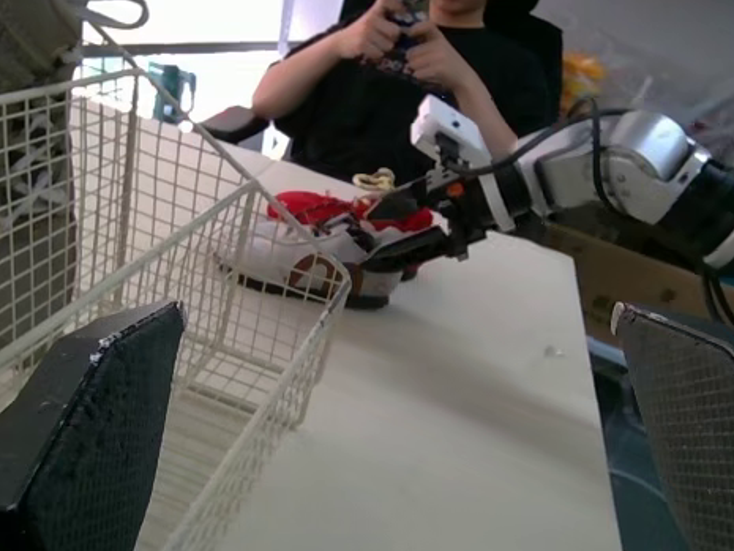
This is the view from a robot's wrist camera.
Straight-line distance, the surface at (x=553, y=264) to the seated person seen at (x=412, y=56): five hundred nine millimetres.
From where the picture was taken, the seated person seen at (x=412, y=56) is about one thousand seventy millimetres away.
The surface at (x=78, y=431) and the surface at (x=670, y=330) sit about seventy-eight millimetres from each other.
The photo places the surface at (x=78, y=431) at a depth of sixty-three millimetres.
